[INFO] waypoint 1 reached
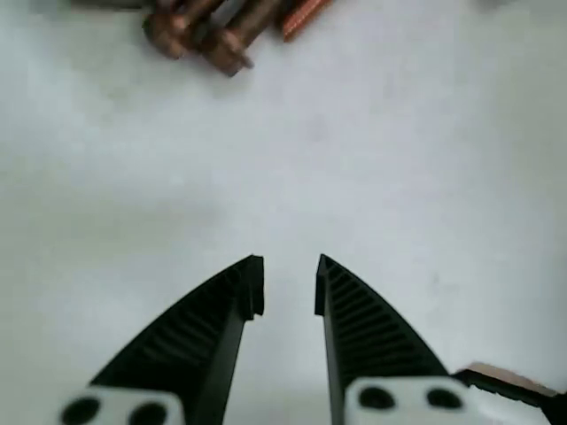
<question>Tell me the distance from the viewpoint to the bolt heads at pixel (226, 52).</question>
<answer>0.134 m</answer>
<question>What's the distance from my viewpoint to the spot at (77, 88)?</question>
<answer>0.153 m</answer>
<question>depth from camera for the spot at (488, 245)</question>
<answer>0.178 m</answer>
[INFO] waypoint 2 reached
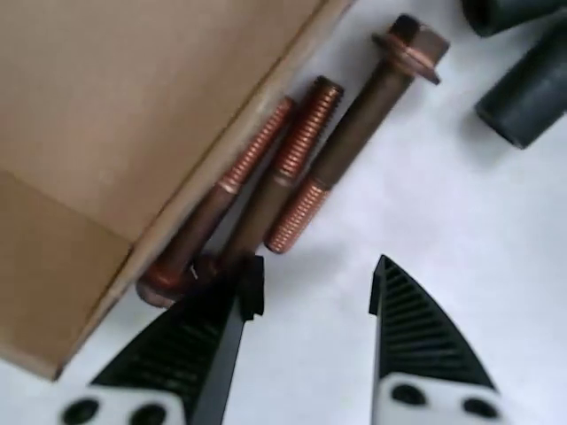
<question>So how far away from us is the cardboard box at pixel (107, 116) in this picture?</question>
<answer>0.115 m</answer>
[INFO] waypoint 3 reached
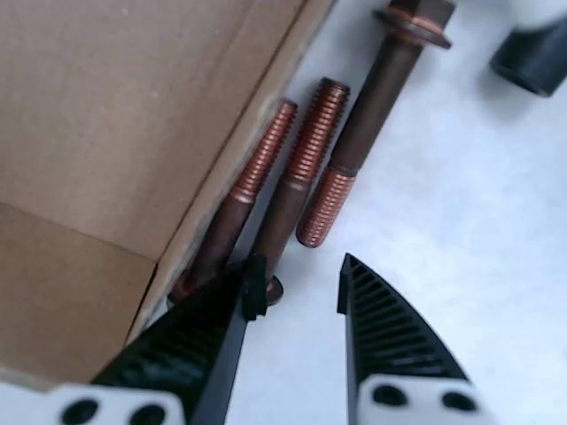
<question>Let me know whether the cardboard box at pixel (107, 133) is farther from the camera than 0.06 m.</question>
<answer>yes</answer>
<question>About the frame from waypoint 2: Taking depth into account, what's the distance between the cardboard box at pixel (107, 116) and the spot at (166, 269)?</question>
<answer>0.049 m</answer>
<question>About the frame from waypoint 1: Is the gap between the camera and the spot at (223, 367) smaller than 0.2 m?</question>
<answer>yes</answer>
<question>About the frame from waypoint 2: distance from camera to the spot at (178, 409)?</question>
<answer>0.073 m</answer>
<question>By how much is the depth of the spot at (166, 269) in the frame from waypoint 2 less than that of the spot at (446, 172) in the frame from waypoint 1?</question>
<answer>0.038 m</answer>
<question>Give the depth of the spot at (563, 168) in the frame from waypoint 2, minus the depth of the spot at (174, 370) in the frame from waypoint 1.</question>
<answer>0.041 m</answer>
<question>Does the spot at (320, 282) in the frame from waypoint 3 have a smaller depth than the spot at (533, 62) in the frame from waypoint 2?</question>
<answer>no</answer>
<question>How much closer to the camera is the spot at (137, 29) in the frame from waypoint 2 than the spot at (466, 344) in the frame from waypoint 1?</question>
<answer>0.096 m</answer>
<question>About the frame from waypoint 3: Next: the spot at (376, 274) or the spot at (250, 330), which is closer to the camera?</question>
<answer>the spot at (376, 274)</answer>
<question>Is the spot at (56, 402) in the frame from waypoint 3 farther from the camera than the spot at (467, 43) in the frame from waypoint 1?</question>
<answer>no</answer>
